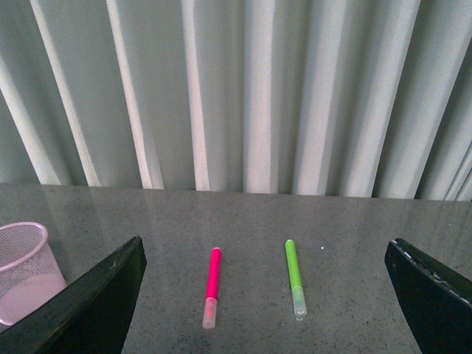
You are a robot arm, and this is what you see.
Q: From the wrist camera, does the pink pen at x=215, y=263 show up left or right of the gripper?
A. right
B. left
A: B
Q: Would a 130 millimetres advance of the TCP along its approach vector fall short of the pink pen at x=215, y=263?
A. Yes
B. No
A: A
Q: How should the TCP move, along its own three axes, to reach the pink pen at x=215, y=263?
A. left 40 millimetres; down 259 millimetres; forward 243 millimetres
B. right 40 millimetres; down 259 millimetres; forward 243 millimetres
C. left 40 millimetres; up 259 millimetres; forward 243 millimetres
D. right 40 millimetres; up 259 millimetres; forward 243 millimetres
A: A
